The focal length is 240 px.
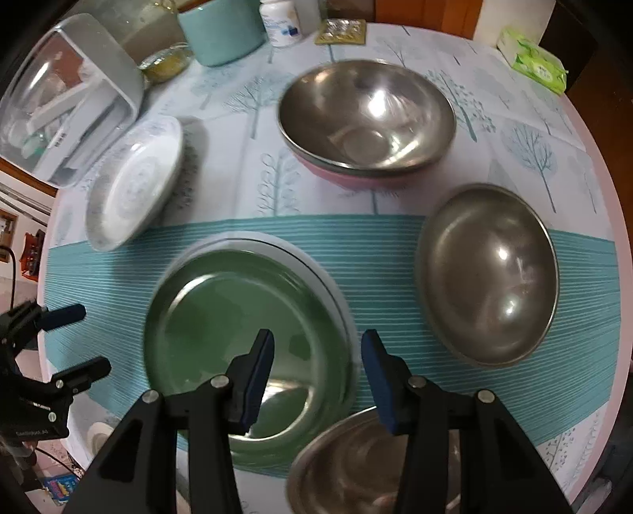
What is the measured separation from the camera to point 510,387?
0.142 meters

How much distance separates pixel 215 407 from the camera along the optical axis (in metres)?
0.062

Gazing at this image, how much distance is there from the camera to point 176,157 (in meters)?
0.188

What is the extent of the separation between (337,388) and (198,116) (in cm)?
32.9

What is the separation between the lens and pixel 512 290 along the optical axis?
0.125 metres

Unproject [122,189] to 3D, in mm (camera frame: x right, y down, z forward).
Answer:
(-260, -111, 231)

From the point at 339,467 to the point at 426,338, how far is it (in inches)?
4.79

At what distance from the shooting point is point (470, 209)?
121 millimetres

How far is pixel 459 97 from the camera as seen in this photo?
190 millimetres

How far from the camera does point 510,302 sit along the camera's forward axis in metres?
0.125

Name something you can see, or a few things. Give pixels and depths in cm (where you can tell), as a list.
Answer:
- glass jar (166, 63)
- white dish (129, 185): 23.0 cm
- steel bowl (490, 272): 13.5 cm
- white bottle (281, 19)
- green tissue pack (534, 60)
- teal canister (225, 32)

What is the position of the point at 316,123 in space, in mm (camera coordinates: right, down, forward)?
(-1, -111, 155)

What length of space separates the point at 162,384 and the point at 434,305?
22.9cm

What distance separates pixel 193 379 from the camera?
176 mm

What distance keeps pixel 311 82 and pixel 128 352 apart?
0.310m

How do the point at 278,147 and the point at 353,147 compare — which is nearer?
the point at 353,147

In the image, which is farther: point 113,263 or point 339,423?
point 113,263

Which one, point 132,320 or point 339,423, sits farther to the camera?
point 132,320
